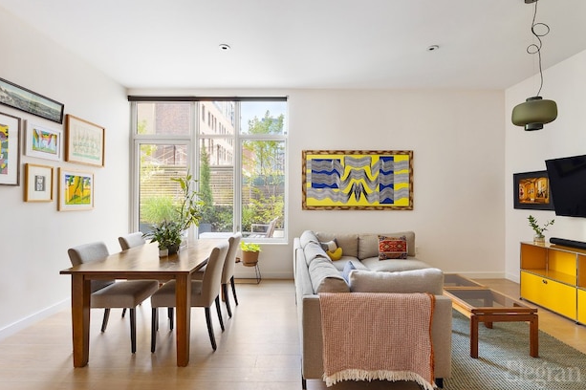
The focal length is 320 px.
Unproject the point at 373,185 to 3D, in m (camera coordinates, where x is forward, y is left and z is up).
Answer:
(4.98, -1.27, 0.14)

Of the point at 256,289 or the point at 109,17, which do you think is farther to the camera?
the point at 256,289

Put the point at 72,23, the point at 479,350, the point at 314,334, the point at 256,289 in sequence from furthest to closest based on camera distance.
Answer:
the point at 256,289
the point at 72,23
the point at 479,350
the point at 314,334

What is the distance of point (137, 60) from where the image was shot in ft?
13.1

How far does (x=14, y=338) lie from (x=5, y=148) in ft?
5.67

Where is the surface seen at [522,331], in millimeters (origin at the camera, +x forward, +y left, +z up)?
(3023, -2214, -1315)

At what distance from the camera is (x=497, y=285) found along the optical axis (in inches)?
179

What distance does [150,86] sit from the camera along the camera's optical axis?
495 centimetres

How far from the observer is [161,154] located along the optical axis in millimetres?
5164

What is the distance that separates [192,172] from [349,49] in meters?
3.03

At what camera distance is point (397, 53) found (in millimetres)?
3731

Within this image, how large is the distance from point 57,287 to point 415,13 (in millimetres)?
4701

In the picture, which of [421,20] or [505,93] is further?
[505,93]

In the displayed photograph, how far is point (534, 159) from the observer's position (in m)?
4.37

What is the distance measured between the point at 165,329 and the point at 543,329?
3712 mm

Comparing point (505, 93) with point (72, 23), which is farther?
point (505, 93)

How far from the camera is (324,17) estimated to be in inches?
118

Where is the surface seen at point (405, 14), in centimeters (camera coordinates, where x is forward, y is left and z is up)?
(294, -105, 168)

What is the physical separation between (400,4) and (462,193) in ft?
10.7

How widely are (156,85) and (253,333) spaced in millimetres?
3962

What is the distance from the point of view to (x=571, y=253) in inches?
138

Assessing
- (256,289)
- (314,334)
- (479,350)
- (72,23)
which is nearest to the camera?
(314,334)

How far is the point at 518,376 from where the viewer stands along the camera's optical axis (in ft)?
7.47
